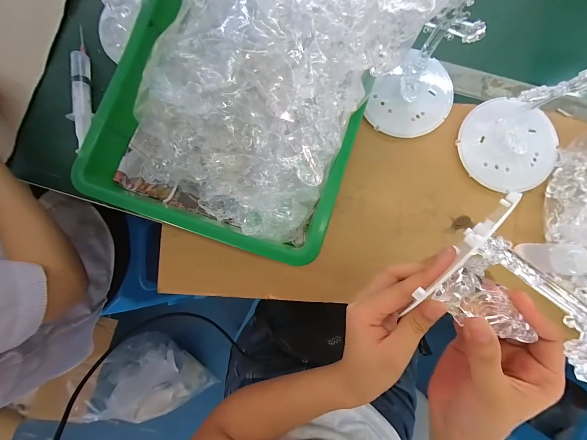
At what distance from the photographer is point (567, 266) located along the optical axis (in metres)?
0.290

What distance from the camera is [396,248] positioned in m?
0.345

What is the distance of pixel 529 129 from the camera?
1.122 feet

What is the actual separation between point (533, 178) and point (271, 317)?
447 millimetres

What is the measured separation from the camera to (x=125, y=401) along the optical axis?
843 mm

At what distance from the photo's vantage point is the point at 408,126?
352 mm

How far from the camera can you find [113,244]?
50.6cm

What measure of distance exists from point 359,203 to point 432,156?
12.2 centimetres

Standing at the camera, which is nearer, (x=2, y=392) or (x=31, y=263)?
(x=31, y=263)

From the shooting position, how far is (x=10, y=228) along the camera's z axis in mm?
300

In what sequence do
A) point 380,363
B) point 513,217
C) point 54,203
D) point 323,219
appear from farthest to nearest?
point 54,203
point 513,217
point 323,219
point 380,363

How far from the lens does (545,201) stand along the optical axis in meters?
0.341

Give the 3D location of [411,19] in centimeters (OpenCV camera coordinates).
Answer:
(11.2, -19.0, 24.3)

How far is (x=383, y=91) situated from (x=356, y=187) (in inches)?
5.46

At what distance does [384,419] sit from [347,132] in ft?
1.446

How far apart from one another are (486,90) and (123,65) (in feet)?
1.523

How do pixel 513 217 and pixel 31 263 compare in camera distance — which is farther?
pixel 513 217

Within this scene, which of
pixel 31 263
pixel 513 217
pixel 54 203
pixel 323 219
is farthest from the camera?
pixel 54 203

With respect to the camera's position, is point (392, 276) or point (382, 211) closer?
point (392, 276)

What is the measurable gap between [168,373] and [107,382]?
0.203m

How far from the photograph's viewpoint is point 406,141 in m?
0.355

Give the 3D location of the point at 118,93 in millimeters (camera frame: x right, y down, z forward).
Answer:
(-192, -139, 281)

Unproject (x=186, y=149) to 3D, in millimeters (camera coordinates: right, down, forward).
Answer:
(-134, -88, 319)
